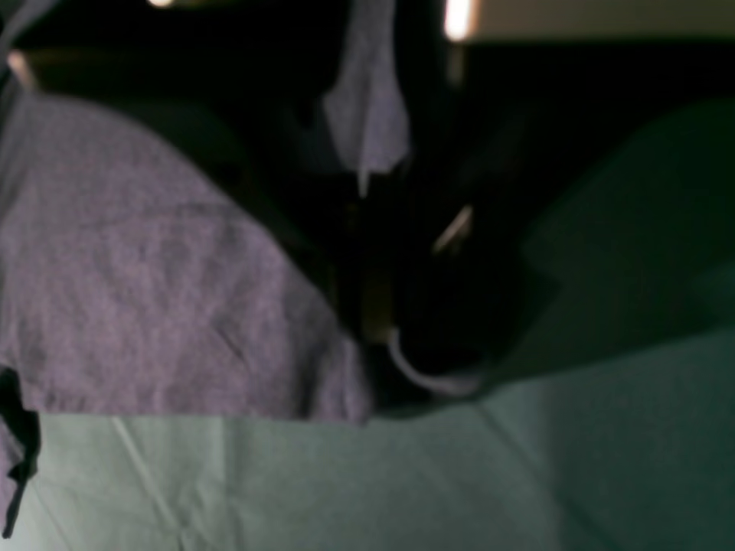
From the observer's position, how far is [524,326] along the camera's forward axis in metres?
0.087

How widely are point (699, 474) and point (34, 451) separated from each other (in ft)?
1.323

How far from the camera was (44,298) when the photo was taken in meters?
0.299

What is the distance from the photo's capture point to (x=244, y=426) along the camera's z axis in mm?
177

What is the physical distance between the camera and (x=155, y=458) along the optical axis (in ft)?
0.718

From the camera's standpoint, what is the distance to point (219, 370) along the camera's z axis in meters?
0.186

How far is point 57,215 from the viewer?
0.287 m

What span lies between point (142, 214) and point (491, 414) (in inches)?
8.12

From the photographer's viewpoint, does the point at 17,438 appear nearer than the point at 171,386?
No

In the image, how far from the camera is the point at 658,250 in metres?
0.089

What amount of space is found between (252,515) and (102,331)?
149 mm

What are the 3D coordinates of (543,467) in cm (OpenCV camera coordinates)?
(4.6, 5.0, 10.3)

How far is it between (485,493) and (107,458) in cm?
23.2

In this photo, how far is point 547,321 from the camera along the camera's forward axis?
9.6 cm

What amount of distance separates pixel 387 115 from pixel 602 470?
97mm

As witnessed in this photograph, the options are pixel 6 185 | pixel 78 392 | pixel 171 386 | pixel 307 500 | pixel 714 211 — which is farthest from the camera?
pixel 6 185

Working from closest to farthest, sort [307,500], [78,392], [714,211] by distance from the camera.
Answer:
[714,211] → [307,500] → [78,392]

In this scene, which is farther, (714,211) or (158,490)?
(158,490)

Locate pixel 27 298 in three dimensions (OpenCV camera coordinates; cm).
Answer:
(-24.6, 1.6, 31.5)

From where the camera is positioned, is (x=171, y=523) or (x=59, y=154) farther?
(x=59, y=154)

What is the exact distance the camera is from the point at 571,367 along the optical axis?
0.324 feet

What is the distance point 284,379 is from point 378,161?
106 mm

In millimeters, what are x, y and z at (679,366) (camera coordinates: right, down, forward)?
(68, 20, 86)
